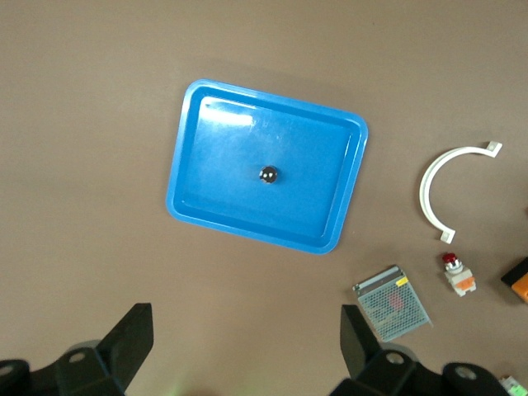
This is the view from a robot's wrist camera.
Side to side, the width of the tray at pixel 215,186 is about 33.7 cm.
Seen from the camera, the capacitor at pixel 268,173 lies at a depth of 56.7 cm.
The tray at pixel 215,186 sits 62.4 cm from the camera.
